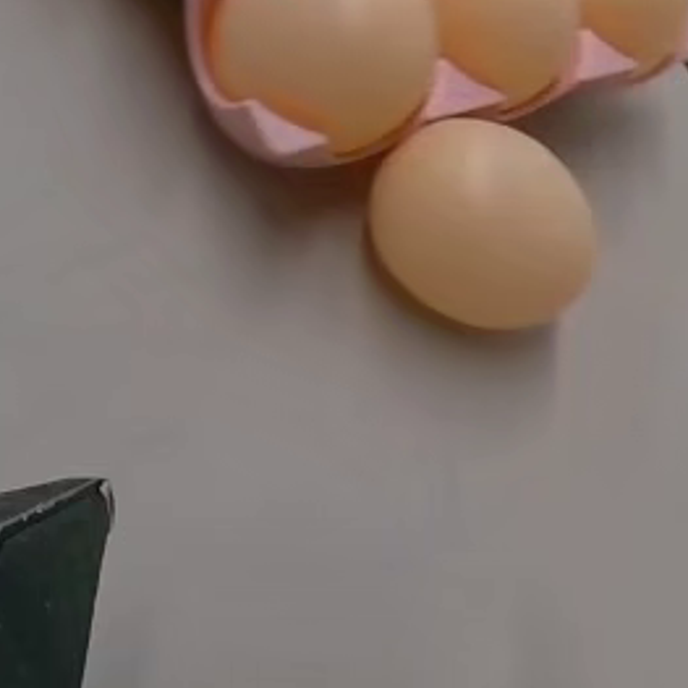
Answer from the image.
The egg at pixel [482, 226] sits 19.5cm from the camera.
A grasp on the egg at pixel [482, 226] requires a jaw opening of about 4.4cm.
